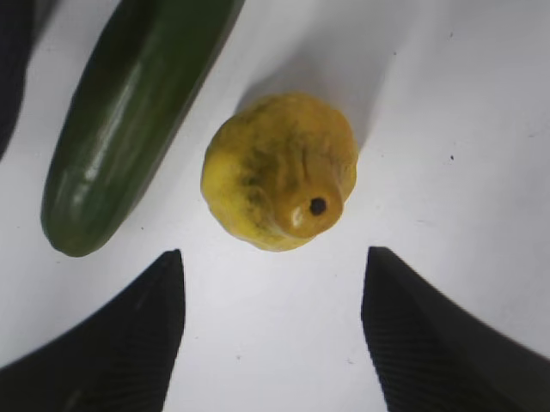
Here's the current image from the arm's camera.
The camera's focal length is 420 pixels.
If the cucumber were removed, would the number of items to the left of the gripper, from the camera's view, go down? yes
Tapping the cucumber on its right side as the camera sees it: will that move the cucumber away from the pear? yes
